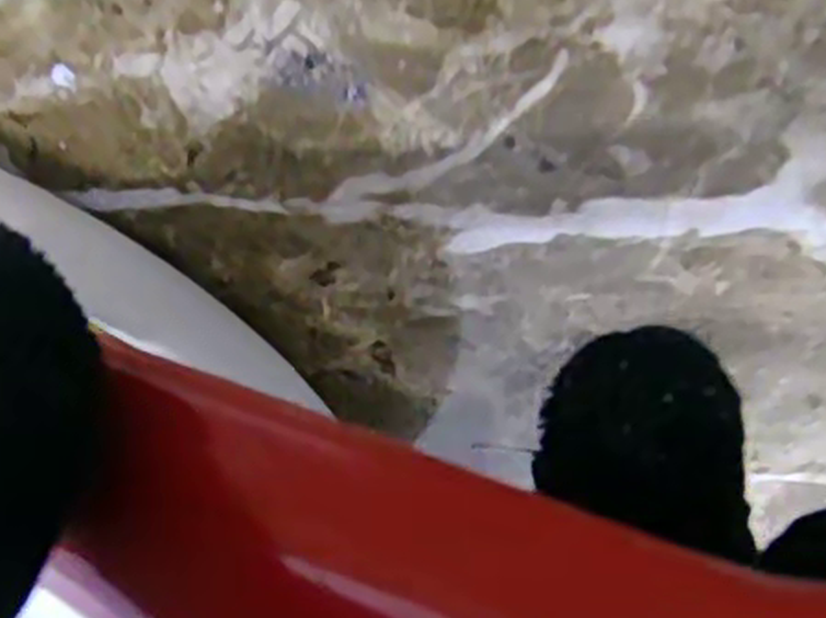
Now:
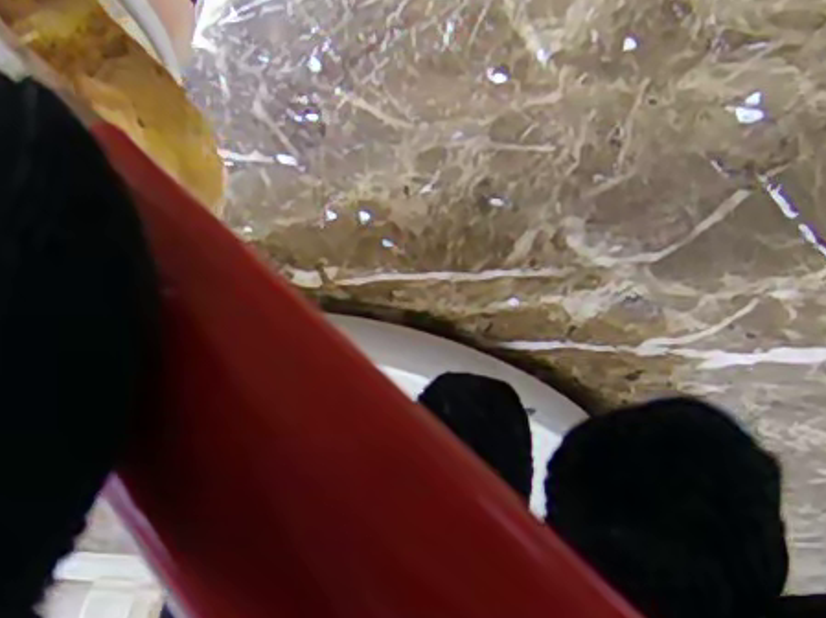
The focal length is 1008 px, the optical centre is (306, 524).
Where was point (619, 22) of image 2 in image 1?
out of view
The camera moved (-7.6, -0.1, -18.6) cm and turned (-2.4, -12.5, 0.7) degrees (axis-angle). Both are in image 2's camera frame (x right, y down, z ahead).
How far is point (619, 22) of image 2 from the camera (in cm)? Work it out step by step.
Same point in image 1: out of view, so can't triangulate
Depth by eye ≈ 22.8 cm
